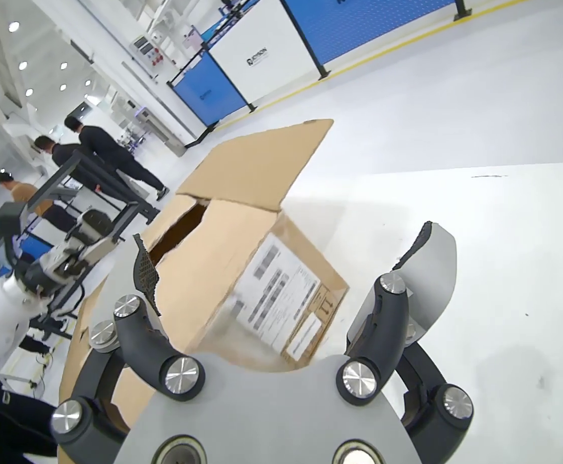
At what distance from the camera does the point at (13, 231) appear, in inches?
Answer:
about 13.0 in
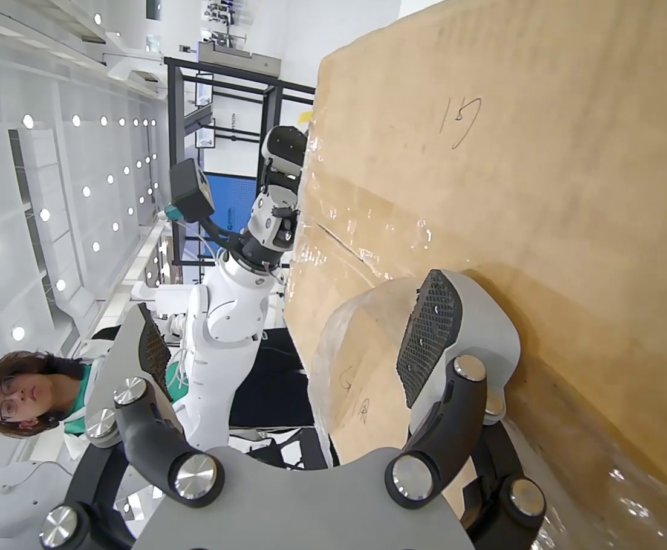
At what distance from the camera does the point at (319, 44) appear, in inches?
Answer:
about 96.2 in
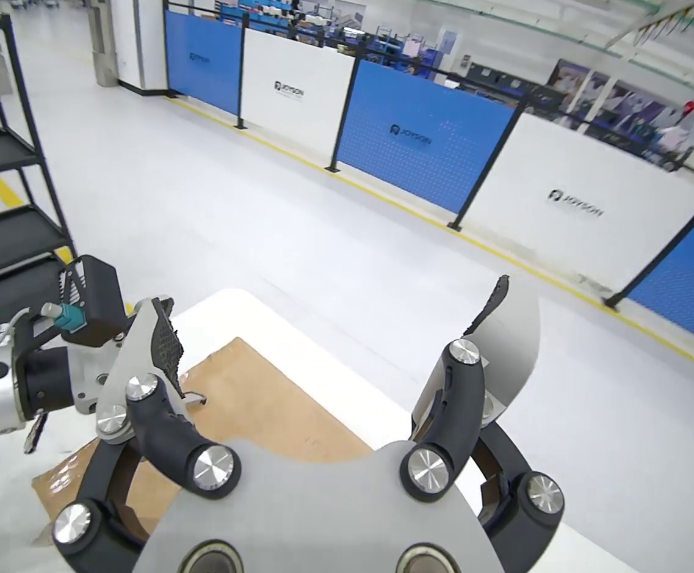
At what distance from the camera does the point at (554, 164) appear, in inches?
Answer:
about 87.6 in
